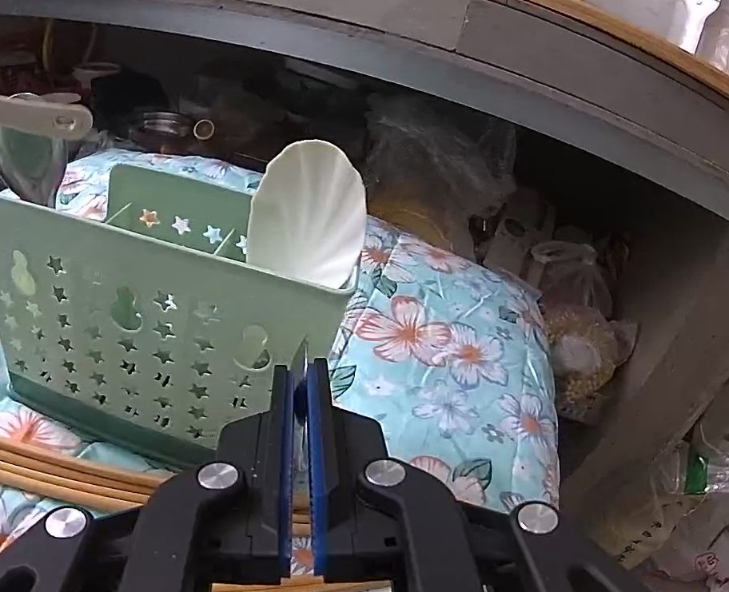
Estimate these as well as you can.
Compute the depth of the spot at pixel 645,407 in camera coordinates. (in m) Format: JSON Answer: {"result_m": 0.599}
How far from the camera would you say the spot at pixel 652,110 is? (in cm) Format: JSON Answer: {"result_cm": 38.2}
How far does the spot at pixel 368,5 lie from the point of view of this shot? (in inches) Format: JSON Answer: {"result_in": 15.4}
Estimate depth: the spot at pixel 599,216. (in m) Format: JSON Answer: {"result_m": 0.863}
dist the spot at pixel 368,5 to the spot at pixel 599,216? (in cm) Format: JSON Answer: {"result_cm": 65.8}
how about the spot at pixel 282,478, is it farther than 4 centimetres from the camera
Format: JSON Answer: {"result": true}
